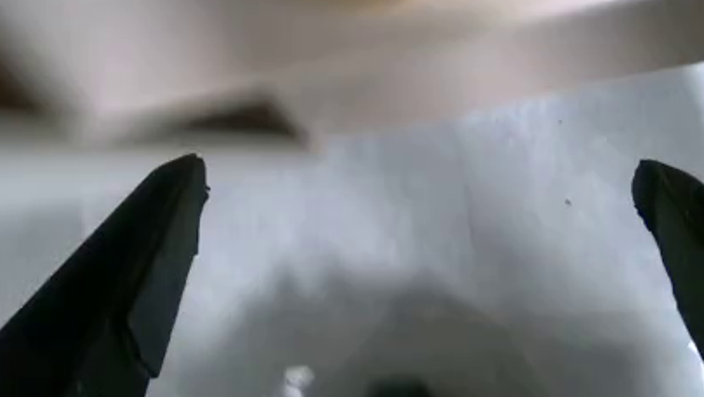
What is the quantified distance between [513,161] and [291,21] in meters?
0.400

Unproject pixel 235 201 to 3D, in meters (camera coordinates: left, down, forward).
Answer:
(0.156, 0.004, 0.782)

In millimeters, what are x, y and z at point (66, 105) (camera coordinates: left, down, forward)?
(155, -51, 317)

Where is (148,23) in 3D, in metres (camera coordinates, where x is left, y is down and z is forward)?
(0.112, -0.097, 0.320)

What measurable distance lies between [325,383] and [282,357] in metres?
0.070

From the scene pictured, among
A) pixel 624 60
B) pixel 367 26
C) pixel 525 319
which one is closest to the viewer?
pixel 367 26

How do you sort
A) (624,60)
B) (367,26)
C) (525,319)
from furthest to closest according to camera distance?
(525,319) > (624,60) > (367,26)

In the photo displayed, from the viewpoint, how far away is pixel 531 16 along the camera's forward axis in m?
0.255

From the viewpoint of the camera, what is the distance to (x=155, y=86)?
12.83 inches

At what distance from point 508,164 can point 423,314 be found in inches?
8.29

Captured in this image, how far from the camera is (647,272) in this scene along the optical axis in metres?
0.588

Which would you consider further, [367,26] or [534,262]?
[534,262]

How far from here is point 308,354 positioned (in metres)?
0.766

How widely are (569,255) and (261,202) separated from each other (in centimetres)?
39.5

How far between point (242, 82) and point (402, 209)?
15.94 inches

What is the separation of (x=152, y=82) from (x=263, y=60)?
6.8cm

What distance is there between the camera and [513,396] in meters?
0.663

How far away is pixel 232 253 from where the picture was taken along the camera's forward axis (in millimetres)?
795

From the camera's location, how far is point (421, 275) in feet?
2.267

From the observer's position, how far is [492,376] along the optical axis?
66.8cm

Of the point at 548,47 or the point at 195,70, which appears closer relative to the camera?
the point at 195,70

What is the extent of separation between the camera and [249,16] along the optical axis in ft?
1.004

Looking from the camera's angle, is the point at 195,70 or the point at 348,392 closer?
the point at 195,70
